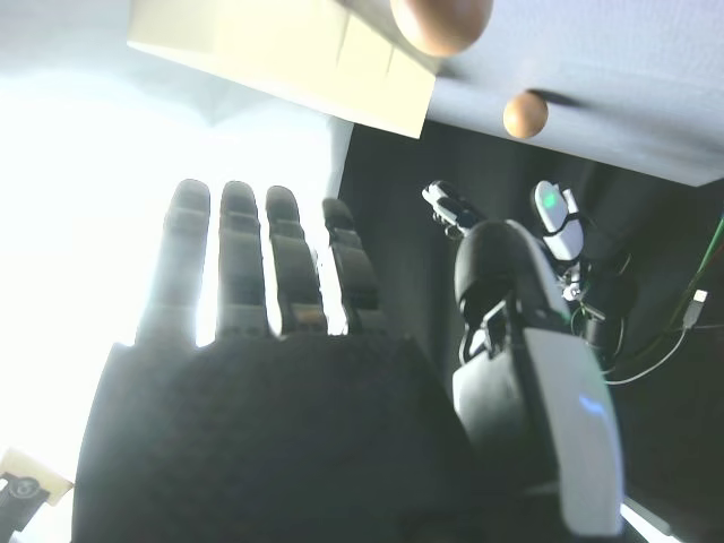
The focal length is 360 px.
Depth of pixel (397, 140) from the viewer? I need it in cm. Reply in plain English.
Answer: Along the camera's viewing axis, pixel (397, 140) is 84.4 centimetres out.
